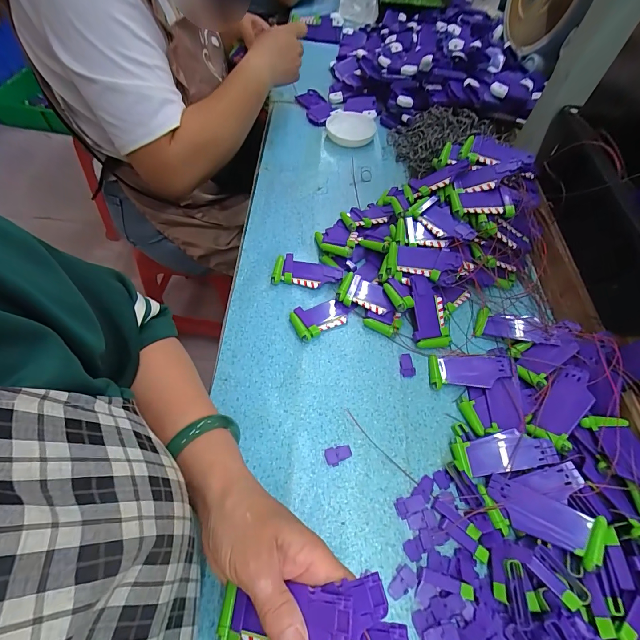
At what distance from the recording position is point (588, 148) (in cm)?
38.0

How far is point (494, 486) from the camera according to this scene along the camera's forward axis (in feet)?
1.078

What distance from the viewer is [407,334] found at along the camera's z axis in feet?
1.403

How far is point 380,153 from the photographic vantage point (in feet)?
2.039

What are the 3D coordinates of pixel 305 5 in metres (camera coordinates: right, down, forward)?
(-0.039, -0.876, 0.971)

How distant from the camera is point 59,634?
0.136 metres

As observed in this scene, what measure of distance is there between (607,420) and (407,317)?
0.725ft

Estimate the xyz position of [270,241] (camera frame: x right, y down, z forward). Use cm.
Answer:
(-7.1, -11.4, 50.4)

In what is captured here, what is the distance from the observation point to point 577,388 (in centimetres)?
35.7

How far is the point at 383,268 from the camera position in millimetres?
443

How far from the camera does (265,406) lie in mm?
374

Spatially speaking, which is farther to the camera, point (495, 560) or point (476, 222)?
point (476, 222)

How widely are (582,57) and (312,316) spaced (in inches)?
17.06

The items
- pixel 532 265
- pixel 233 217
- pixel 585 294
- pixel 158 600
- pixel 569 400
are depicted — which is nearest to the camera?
pixel 158 600

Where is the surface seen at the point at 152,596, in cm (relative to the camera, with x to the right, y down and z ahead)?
(-9.0, 14.9, 18.8)

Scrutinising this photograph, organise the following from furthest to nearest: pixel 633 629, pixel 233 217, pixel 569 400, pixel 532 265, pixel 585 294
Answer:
pixel 233 217 > pixel 532 265 > pixel 585 294 > pixel 569 400 > pixel 633 629

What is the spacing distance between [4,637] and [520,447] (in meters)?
0.373

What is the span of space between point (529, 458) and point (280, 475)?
239 mm

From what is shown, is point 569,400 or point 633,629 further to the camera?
point 569,400

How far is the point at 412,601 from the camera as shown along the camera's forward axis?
0.292 meters

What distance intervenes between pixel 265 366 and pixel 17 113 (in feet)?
4.550

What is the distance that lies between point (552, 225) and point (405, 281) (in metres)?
0.226

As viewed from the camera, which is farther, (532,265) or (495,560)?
(532,265)
